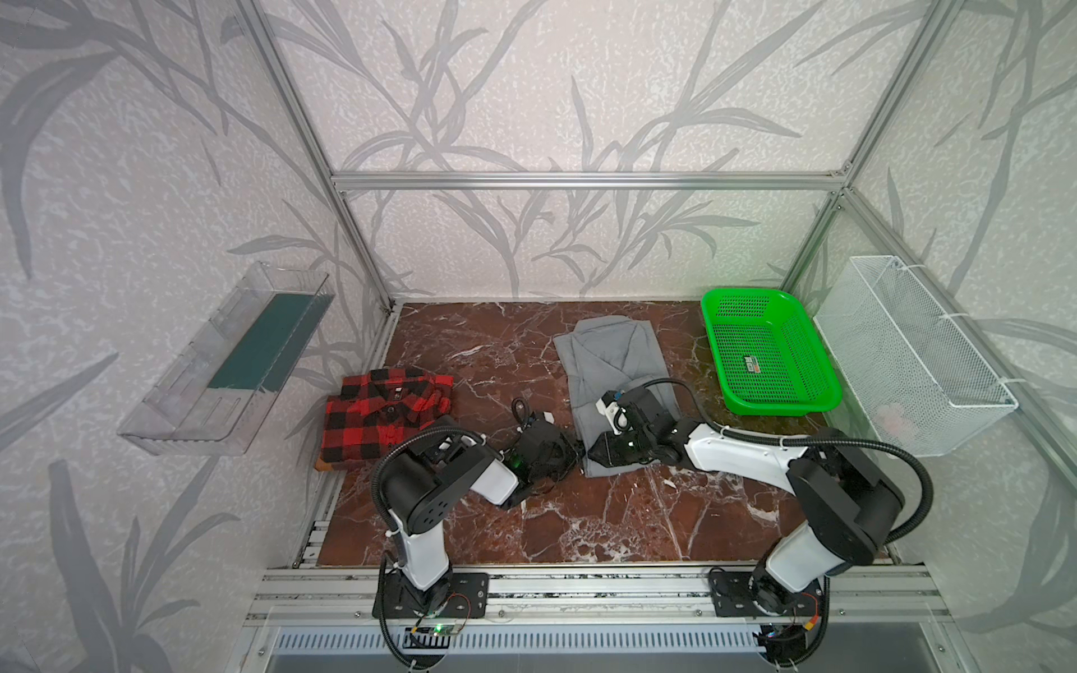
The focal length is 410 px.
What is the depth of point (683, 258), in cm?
118.9
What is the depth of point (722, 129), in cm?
91.2
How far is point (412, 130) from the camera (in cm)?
90.1
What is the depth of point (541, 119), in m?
0.887
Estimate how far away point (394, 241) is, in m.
1.127
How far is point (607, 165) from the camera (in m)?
0.970
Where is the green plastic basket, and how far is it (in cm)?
(772, 358), 111.1 cm
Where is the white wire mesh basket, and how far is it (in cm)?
(902, 381), 81.7 cm
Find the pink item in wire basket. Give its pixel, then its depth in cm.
(889, 417), 75.8 cm
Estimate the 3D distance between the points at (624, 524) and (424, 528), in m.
0.474
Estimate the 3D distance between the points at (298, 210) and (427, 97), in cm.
36.8
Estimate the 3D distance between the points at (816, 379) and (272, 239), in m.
1.238
